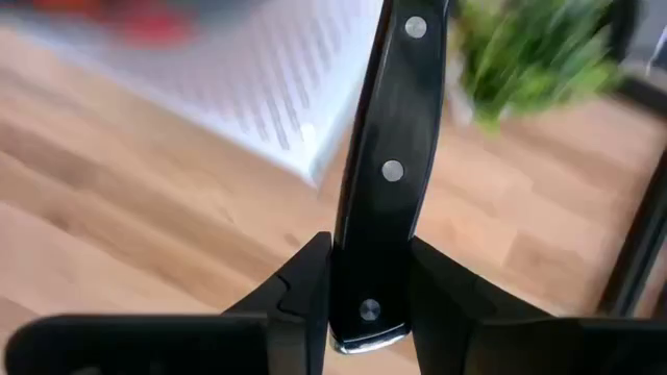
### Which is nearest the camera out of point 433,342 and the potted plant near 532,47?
point 433,342

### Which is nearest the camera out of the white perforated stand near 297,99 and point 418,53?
point 418,53

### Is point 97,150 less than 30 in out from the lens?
Yes.

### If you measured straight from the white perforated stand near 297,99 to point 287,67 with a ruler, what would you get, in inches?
1.0

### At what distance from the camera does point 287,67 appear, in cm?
24.2

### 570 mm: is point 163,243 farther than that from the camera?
No.

